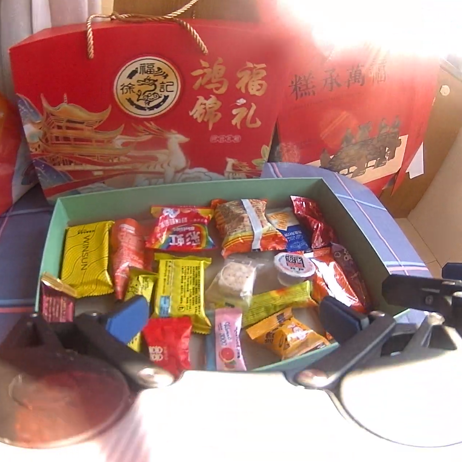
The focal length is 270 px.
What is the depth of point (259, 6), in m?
0.273
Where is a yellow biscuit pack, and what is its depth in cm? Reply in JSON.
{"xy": [269, 303], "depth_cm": 26.9}
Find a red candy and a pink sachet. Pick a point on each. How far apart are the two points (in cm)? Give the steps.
Red candy: pixel (166, 335), depth ≈ 23.2 cm
Pink sachet: pixel (229, 317), depth ≈ 26.0 cm
Difference in the image plane ≈ 5.9 cm
Depth difference = 26.0 - 23.2 = 2.8 cm
Straight-line distance = sqrt(difference in the image plane^2 + depth difference^2) = sqrt(5.9^2 + 2.8^2) = 6.5 cm
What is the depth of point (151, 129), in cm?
28.7
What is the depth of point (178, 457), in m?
0.036
